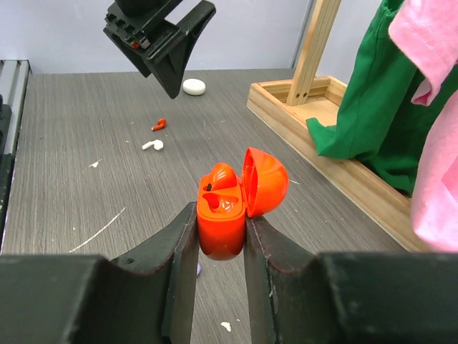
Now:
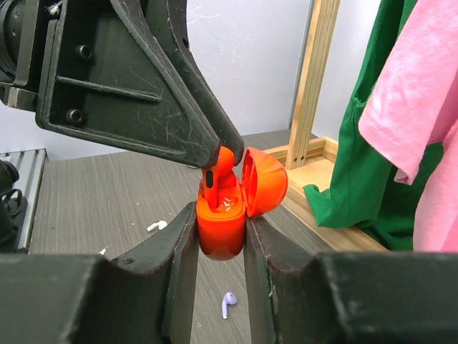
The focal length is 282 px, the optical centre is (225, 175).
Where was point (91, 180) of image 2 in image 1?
[81, 97]
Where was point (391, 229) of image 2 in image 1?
[388, 167]
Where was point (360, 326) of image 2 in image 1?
on the gripper
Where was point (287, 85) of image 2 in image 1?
[295, 19]
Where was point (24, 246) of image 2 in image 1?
[11, 152]
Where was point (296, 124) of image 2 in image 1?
[304, 55]
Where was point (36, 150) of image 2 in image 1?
[18, 61]
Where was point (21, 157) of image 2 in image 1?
[1, 66]
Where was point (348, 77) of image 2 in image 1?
[362, 12]
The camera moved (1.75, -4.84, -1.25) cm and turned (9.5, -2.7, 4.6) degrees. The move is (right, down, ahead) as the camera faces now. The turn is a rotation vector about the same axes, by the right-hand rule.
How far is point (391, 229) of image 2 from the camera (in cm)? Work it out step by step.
In image 1: (388, 167)
Lens distortion: small
With the camera's turn undone = (388, 167) rotated by (-9.5, 2.7, -4.6) degrees = (408, 200)
Parallax in y = 200 - 229 = -29 px
Pixels from centre = 200 - 175 = 25 px
Depth = (focal length * move down - pixels from centre * move ahead) / parallax = (282 * (-4.84) - 25 * (-1.25)) / (-29) = (-1364.88 - (-31.25)) / (-29) = -1333.63 / (-29) = 46.0 cm
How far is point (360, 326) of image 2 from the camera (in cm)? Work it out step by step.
In image 1: it moves with the camera, so can't triangulate
Depth ~ 2.9 cm
